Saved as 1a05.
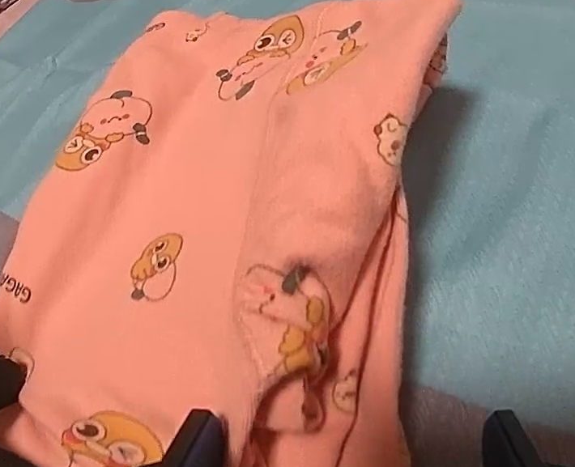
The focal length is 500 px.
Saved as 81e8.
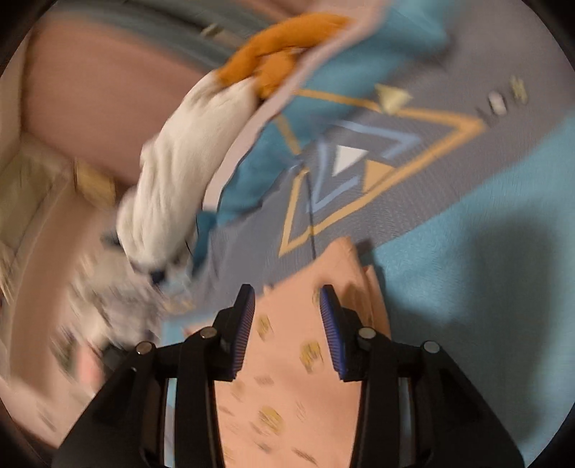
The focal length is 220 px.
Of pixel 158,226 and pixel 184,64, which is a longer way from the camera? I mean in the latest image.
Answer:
Pixel 184,64.
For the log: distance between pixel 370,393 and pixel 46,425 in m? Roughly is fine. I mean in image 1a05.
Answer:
0.11 metres.
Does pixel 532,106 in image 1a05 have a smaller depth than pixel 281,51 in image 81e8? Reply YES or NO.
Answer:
YES.
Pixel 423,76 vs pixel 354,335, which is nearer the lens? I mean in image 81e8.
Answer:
Pixel 354,335.
